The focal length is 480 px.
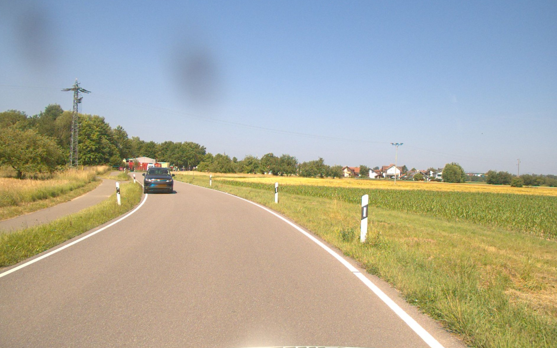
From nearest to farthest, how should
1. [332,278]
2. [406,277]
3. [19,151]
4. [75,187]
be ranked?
1. [406,277]
2. [332,278]
3. [75,187]
4. [19,151]

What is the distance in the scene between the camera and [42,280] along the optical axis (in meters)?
6.84

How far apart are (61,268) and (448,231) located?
1504 cm

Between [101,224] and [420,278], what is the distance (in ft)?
35.3

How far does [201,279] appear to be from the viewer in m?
6.74

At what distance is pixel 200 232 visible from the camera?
481 inches

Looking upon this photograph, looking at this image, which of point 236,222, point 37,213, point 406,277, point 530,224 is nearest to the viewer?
point 406,277

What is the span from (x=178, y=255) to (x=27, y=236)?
339 cm

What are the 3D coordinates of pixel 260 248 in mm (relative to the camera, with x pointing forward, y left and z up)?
(9522, 361, -1431)

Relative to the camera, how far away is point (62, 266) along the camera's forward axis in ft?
25.7

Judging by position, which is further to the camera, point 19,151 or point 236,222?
point 19,151

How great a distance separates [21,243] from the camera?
9.46 meters

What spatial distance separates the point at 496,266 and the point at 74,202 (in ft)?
73.4

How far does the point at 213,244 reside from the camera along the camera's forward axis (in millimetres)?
10091

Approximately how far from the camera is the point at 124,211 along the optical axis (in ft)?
62.3

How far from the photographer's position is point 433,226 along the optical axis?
2059 centimetres

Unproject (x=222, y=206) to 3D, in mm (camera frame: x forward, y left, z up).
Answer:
(21317, 2512, -1378)

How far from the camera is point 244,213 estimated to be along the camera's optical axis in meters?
18.0

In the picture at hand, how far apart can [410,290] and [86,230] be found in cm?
940

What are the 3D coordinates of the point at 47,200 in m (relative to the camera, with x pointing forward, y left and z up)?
(25.30, 12.22, -1.35)

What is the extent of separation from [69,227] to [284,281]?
791cm

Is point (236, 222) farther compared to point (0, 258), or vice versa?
point (236, 222)
